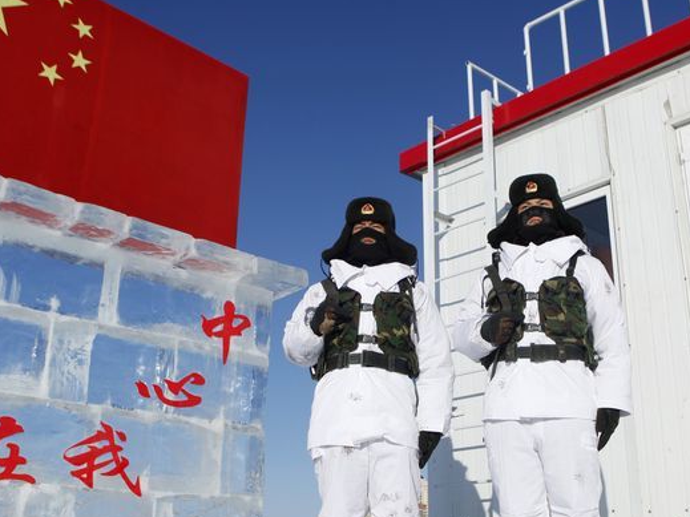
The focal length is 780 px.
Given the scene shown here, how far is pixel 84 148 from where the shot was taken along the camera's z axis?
4085 mm

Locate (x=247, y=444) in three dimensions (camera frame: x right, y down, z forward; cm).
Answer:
(-51, 100, 419)

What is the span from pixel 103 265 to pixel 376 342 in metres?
1.43

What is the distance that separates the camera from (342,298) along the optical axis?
3604 millimetres

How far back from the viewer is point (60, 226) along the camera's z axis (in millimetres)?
3767

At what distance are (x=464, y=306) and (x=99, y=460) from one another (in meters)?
1.85

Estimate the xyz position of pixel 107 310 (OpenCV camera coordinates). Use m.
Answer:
(-1.15, 0.25, 3.86)

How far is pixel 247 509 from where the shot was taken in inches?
161

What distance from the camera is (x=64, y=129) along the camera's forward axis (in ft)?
13.3

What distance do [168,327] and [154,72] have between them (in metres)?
1.49

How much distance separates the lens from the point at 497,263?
11.9 feet

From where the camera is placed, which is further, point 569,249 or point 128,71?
point 128,71

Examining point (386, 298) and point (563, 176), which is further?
point (563, 176)

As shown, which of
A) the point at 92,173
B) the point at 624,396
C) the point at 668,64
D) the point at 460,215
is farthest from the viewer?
the point at 460,215

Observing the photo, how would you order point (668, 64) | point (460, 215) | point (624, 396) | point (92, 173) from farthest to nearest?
point (460, 215) → point (668, 64) → point (92, 173) → point (624, 396)

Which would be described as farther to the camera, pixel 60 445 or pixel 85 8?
pixel 85 8

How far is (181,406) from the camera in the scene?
13.1ft

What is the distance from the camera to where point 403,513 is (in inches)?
131

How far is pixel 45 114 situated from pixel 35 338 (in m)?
1.14

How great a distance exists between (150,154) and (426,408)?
2.06m

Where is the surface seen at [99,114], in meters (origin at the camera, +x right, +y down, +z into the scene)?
(-1.28, -0.75, 4.19)

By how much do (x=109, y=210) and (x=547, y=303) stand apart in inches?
83.7

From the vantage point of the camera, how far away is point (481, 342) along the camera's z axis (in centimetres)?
351
